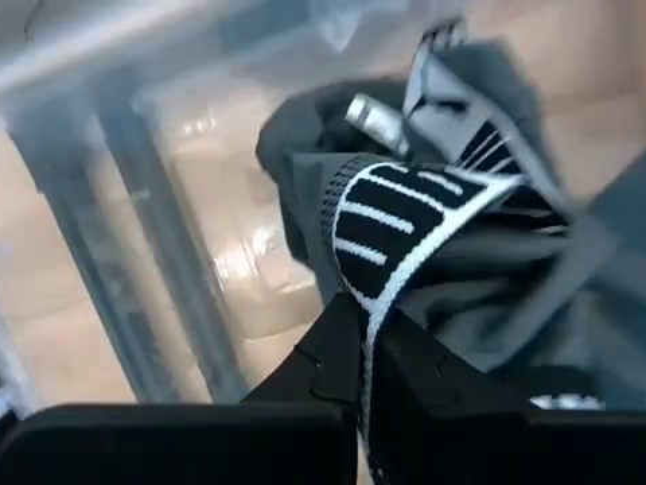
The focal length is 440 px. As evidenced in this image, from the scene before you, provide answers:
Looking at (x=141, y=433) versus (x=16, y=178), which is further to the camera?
(x=16, y=178)

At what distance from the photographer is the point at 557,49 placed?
0.805ft

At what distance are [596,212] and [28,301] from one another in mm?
396

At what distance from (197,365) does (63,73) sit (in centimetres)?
21.6

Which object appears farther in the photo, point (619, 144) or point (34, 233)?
point (34, 233)

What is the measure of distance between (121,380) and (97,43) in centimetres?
23.7

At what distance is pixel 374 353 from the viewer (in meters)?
0.08

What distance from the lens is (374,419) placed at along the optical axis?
0.278ft

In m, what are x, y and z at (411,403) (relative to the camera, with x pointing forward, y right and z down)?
(0.064, 0.013, 0.024)

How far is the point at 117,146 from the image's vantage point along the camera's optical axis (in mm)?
287

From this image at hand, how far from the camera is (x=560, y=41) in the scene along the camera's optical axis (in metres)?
0.24

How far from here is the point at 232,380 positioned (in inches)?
12.42

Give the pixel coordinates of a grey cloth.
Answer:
(477, 288)

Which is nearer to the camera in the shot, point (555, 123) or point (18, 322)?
point (555, 123)

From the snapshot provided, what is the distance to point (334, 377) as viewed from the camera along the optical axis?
0.07 metres

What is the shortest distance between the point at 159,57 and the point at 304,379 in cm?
26.6

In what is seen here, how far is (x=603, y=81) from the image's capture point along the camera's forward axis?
24.6 centimetres

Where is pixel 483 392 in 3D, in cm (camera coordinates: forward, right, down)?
(6.1, 2.3, 2.1)
